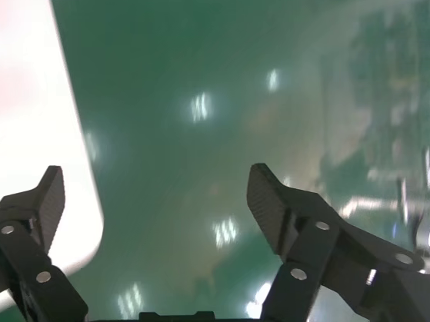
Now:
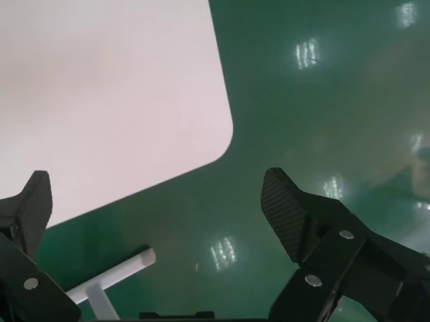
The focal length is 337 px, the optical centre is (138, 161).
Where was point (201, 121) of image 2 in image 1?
[70, 227]
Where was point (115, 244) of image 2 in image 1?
out of view
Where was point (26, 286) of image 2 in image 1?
on the gripper
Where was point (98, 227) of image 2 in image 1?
out of view
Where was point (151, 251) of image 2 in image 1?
out of view
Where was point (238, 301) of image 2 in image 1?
out of view
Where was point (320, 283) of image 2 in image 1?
on the gripper
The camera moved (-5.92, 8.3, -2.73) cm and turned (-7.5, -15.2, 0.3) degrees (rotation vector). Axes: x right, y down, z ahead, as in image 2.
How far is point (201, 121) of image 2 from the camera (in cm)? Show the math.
Same point in image 1: (70, 227)
Lens distortion: small
With the camera's turn undone = (70, 227) rotated by (7.5, 15.2, -0.3) degrees = (161, 181)
Shift in y = 181 - 121 = 60 px
Pixels from centre = 181 - 161 = 20 px
Depth = (focal length × move down - pixels from centre × move ahead) / shift = (337 × 8.3 - 20 × (-2.73)) / 60 = (2797.1 - (-54.6)) / 60 = 2851.7 / 60 = 47.5 cm
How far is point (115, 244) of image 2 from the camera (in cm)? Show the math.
Same point in image 1: out of view, so can't triangulate
Depth ≈ 45.8 cm
